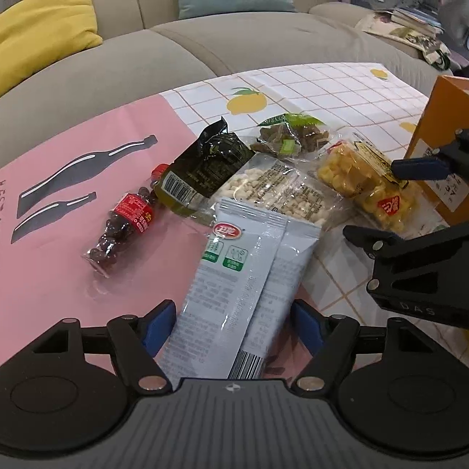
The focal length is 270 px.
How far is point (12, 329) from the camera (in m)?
0.152
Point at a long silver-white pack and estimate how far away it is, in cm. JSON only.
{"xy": [202, 347], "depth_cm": 13.6}
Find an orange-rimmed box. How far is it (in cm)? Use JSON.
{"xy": [448, 116], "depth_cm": 15.4}
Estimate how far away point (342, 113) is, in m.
0.298
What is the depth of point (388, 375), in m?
0.057
